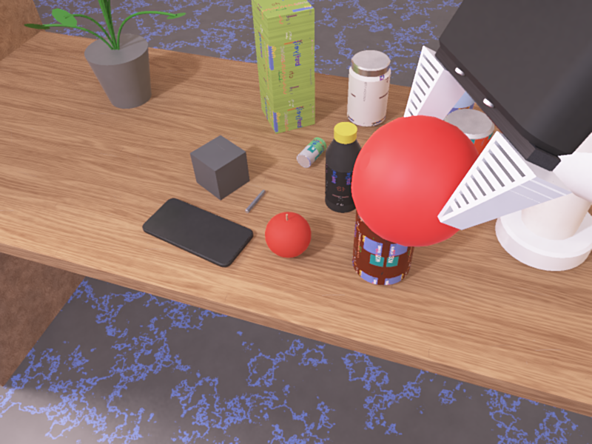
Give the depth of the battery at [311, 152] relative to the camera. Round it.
83 cm.

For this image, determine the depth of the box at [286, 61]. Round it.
81 cm.

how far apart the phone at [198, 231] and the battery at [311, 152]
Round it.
22 cm.

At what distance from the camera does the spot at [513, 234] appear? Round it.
68 cm.

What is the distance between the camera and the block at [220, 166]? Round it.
76 cm.

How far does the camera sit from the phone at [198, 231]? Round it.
74 cm.

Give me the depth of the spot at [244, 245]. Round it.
72 cm.

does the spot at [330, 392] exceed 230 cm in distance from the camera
No.

